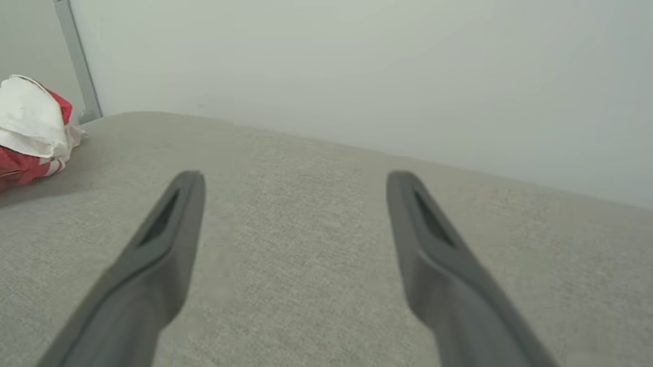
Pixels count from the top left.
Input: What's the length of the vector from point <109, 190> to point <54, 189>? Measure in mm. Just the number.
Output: 61
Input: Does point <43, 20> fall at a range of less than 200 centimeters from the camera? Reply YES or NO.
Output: YES
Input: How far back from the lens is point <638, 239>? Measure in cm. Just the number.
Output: 33.6
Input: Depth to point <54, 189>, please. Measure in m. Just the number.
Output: 0.423
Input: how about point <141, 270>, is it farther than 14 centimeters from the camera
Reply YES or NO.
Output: NO
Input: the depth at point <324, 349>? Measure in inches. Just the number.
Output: 10.0
